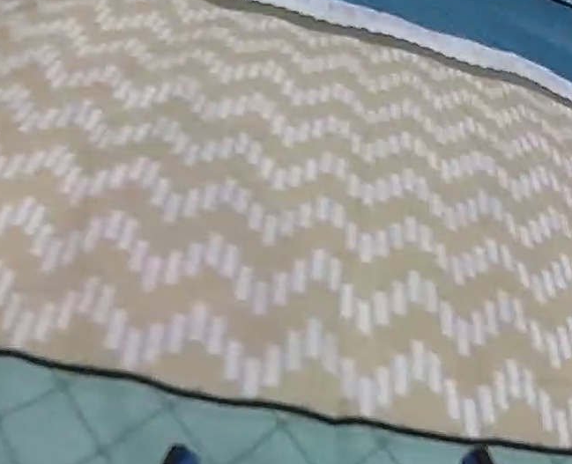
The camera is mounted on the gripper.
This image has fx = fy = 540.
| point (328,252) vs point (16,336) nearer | point (16,336) |
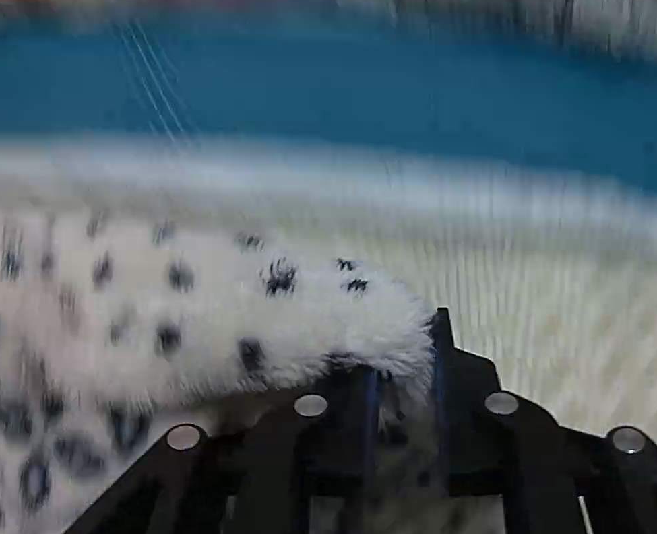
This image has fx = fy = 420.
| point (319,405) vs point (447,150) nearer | point (319,405) |
